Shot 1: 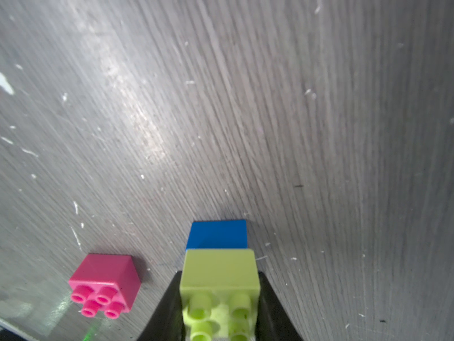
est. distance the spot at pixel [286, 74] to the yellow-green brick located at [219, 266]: 0.08 m
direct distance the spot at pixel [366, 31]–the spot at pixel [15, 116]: 0.15 m
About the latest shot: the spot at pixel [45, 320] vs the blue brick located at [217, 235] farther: The spot at pixel [45, 320]
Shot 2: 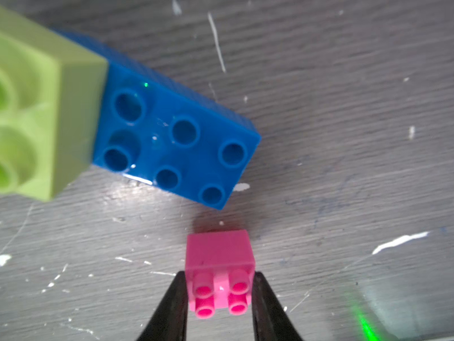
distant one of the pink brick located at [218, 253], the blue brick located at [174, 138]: The pink brick
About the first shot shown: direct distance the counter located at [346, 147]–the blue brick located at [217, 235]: 0.07 m
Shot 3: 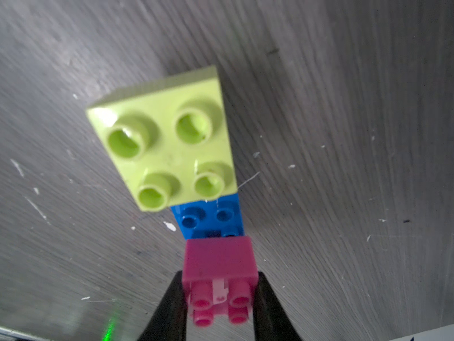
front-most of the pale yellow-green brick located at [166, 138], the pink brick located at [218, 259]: The pale yellow-green brick
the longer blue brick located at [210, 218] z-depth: 0.09 m
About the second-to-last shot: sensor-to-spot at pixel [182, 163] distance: 0.06 m
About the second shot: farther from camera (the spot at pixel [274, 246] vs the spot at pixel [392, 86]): The spot at pixel [274, 246]
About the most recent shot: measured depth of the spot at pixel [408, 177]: 0.11 m
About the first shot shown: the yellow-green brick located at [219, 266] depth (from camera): 0.09 m
